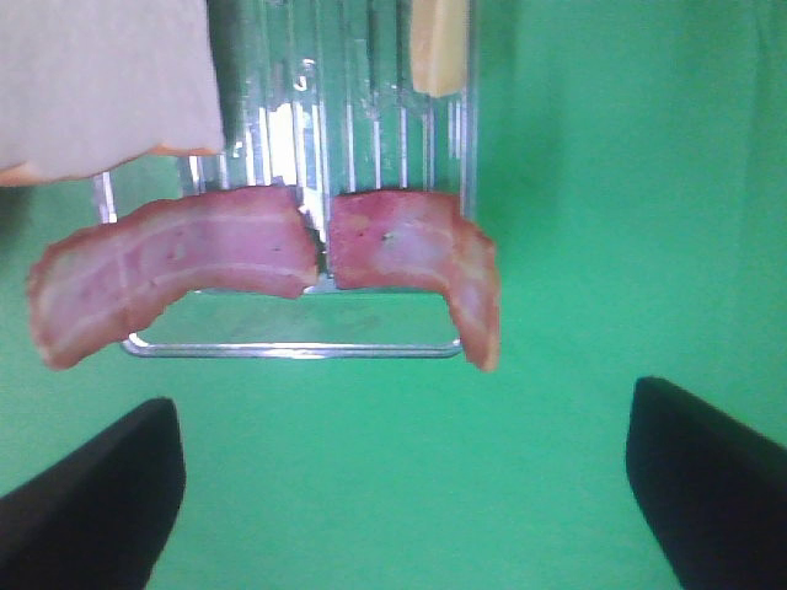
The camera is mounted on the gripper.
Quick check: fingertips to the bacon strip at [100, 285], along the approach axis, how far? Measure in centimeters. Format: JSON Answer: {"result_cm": 10.0}
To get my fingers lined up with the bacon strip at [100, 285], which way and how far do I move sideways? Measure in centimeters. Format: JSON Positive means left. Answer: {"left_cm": 10.0}
